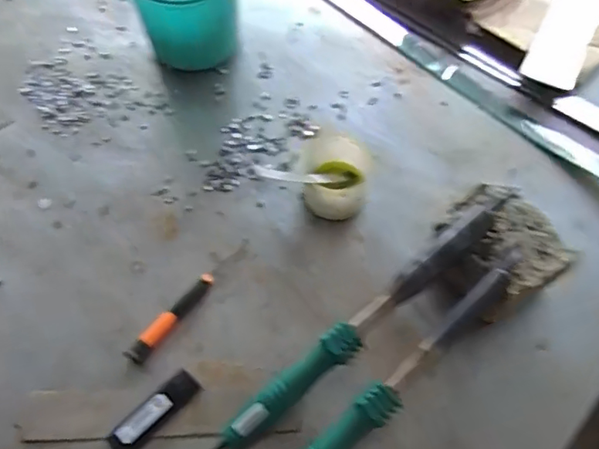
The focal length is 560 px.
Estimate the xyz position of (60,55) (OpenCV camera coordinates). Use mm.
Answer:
(-278, -196, 648)

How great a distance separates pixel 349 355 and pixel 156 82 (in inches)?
15.35

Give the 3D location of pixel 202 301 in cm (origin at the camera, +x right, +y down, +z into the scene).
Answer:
(-8.6, 6.8, 49.2)

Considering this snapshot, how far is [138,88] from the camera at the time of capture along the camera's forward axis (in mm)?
626

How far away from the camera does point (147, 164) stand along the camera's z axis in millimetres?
576

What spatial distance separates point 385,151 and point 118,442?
1.221 feet

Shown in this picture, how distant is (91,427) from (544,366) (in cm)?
37.1

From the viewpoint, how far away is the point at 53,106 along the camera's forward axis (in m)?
0.61

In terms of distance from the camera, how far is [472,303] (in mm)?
420

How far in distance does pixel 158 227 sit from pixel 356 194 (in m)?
0.19

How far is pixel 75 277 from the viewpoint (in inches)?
20.03

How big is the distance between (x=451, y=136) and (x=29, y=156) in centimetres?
44.4

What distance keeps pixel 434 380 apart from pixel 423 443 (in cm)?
5.1

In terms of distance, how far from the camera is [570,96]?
62.0cm

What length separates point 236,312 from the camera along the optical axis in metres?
0.49

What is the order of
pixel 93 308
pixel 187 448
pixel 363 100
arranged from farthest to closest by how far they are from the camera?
1. pixel 363 100
2. pixel 93 308
3. pixel 187 448

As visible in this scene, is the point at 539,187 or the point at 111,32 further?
the point at 111,32

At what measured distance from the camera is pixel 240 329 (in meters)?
0.48

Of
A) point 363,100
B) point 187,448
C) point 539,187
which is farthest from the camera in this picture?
point 363,100

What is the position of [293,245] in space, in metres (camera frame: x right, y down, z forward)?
(-0.005, 0.020, 0.527)

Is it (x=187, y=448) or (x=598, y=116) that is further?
(x=598, y=116)

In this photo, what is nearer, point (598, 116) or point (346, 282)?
point (346, 282)

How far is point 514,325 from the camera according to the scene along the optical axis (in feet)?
1.57
